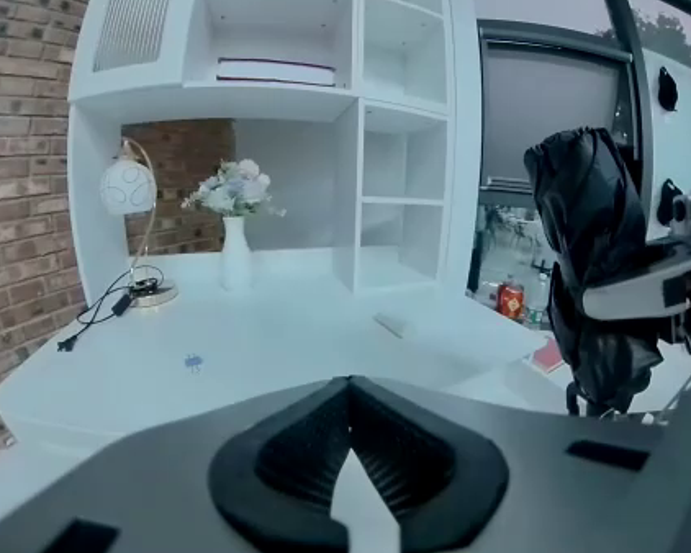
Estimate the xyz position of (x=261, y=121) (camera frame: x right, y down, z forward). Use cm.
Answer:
(-41.4, -74.8, 103.0)

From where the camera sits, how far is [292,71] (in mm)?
435

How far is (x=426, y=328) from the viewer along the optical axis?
19.48 inches

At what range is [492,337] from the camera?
17.88 inches

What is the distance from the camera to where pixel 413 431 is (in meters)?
0.070

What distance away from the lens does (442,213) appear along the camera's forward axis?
0.669 metres

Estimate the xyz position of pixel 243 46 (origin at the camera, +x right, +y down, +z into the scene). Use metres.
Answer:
(-0.318, -0.700, 0.540)

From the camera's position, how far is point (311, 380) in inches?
13.75

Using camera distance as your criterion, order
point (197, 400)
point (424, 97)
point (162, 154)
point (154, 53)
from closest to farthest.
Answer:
point (197, 400) < point (154, 53) < point (424, 97) < point (162, 154)

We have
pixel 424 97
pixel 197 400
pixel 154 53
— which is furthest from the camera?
pixel 424 97

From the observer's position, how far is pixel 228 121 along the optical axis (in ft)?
3.292

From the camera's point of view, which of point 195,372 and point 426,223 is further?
point 426,223

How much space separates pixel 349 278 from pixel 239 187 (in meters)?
0.372

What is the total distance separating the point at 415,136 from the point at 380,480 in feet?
2.845

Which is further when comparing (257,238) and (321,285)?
(257,238)

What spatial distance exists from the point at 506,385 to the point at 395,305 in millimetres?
300

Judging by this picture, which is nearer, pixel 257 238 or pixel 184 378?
pixel 184 378

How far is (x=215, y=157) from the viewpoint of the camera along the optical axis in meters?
0.996

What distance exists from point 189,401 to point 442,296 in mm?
606

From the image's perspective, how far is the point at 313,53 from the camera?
606 millimetres

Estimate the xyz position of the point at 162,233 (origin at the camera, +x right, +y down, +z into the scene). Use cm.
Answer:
(-73.2, -16.1, 84.8)

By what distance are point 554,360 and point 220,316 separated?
1221mm

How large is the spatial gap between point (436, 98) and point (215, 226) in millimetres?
1065
